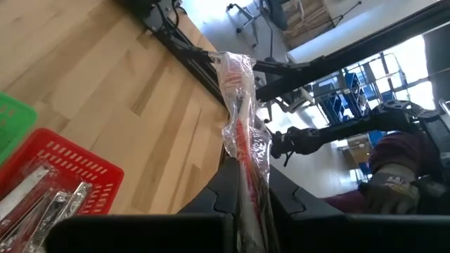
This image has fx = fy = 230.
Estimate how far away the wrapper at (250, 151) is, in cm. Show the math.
True span ≈ 1.9 cm
Opposite edges: (229, 155), (269, 148)
Span in the image = √((269 − 229)² + (155 − 148)²) = 41 px
Depth = focal length × true span ÷ span in the image = 230 × 1.9 ÷ 41 = 10.7 cm
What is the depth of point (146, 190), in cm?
39.3
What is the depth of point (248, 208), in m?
0.081
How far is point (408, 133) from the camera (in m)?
0.557
